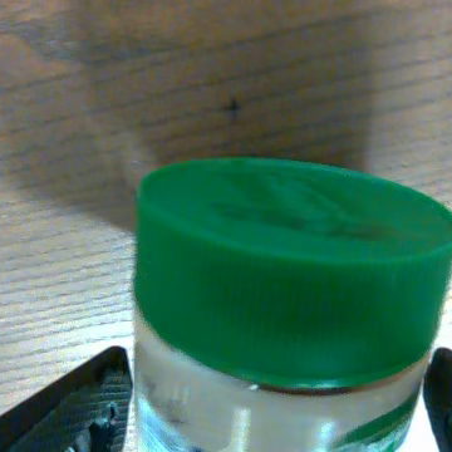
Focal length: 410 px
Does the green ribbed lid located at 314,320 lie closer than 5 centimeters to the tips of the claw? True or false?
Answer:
true
